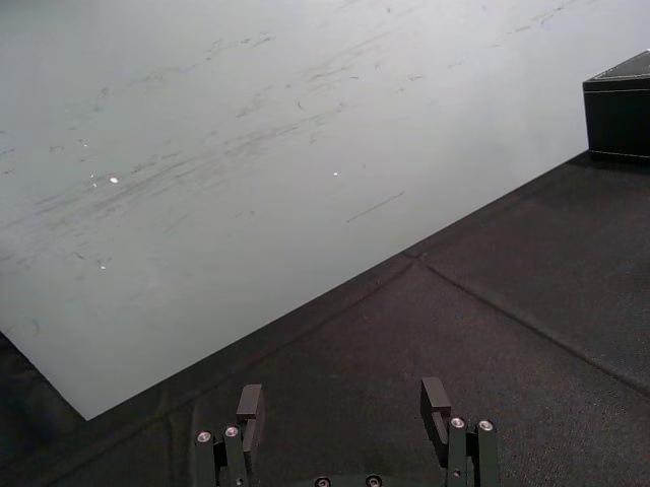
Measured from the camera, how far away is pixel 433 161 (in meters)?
0.708

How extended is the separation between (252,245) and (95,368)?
328 millimetres

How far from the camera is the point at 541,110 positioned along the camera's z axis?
74.6 centimetres

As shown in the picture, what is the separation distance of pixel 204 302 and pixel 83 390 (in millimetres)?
246

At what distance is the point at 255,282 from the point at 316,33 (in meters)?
0.401

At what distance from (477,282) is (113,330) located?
0.558 metres

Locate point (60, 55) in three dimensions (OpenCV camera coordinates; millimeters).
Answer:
(-371, -261, 552)

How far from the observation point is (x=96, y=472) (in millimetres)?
440

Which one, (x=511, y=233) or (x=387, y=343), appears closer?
(x=387, y=343)

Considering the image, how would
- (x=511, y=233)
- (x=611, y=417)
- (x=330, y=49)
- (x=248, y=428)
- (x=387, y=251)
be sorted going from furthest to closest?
1. (x=387, y=251)
2. (x=330, y=49)
3. (x=511, y=233)
4. (x=611, y=417)
5. (x=248, y=428)

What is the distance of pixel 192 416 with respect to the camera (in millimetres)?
460

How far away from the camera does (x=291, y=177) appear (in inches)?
25.40

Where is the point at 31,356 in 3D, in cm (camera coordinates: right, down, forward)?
(-46.5, 17.7, 62.5)

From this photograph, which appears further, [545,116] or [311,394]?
[545,116]

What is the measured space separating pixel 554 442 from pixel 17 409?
69.7 cm

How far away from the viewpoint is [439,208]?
2.423ft

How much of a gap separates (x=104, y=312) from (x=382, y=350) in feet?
1.523

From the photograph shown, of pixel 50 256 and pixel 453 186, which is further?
pixel 453 186

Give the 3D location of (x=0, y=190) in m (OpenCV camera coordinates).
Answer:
(-0.474, -0.078, 0.577)

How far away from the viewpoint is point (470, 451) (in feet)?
0.446

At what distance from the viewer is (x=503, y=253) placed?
479 mm

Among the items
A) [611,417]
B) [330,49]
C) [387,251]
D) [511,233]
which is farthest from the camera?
[387,251]

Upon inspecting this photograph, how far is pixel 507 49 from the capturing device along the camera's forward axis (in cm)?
68.6
